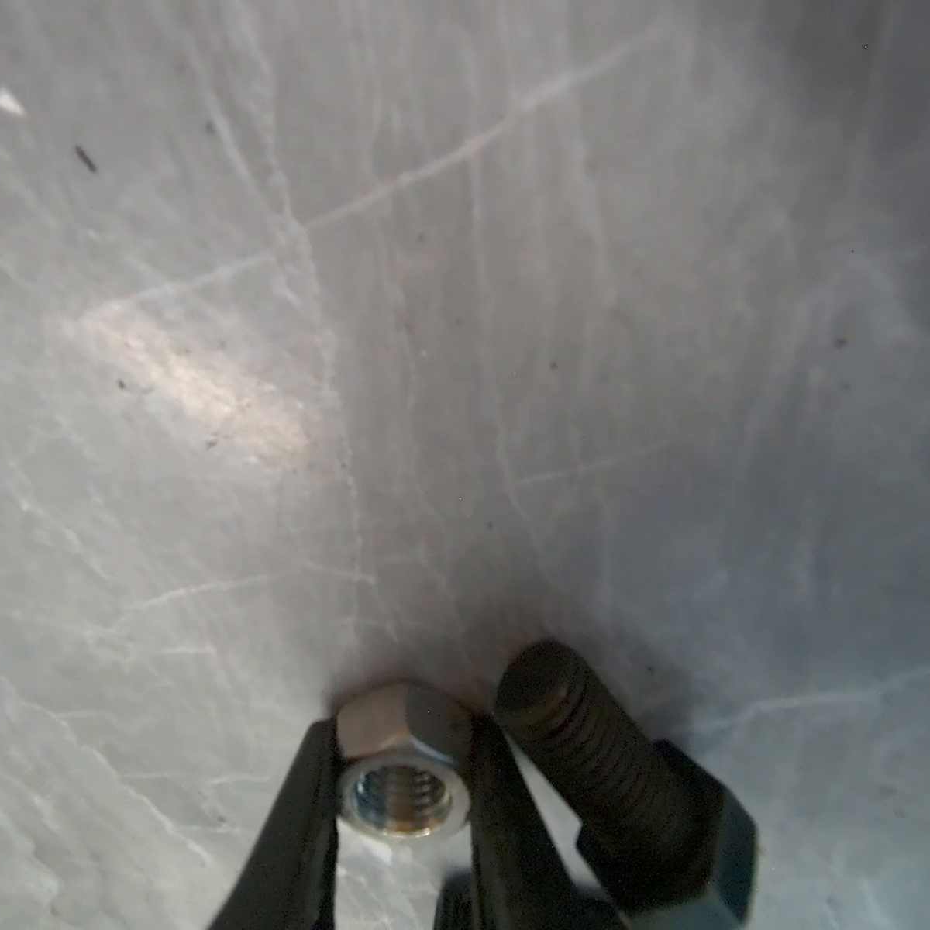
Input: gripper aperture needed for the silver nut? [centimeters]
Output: ~2.0 centimeters
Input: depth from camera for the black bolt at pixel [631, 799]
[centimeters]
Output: ~7.5 centimeters
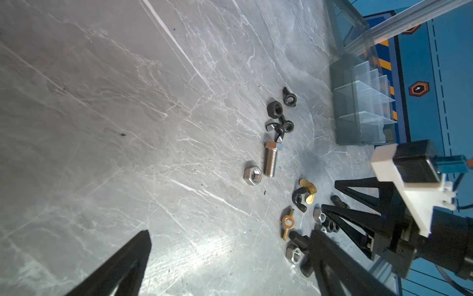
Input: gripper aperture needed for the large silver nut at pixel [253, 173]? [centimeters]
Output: ~2.7 centimeters
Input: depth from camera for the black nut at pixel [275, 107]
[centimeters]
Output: ~26.6 centimeters
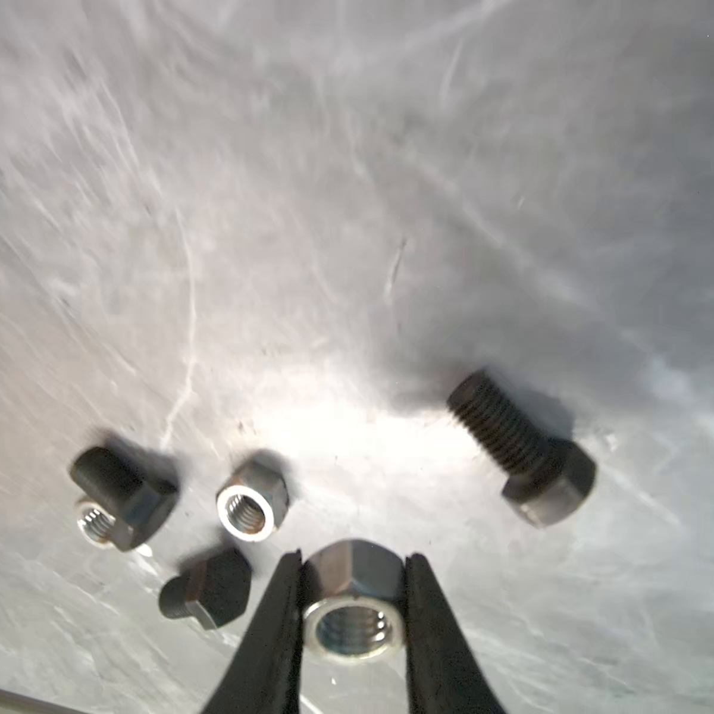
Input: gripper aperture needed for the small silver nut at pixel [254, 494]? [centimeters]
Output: ~2.4 centimeters
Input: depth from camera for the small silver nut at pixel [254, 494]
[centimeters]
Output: ~14.4 centimeters
